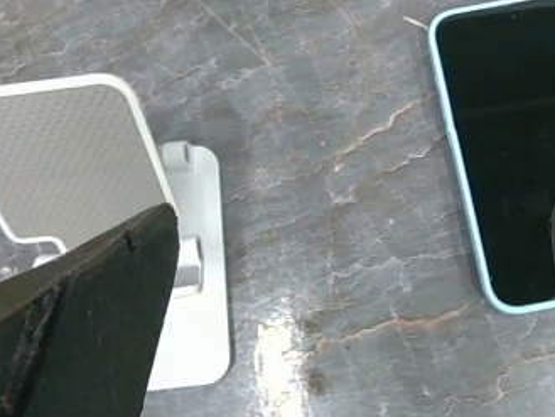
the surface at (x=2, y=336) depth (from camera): 8.9 cm
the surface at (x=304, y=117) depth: 33.0 cm
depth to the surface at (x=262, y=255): 32.2 cm
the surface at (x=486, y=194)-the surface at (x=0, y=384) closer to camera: The surface at (x=0, y=384)
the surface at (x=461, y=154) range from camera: 30.4 cm
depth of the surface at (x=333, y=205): 32.1 cm
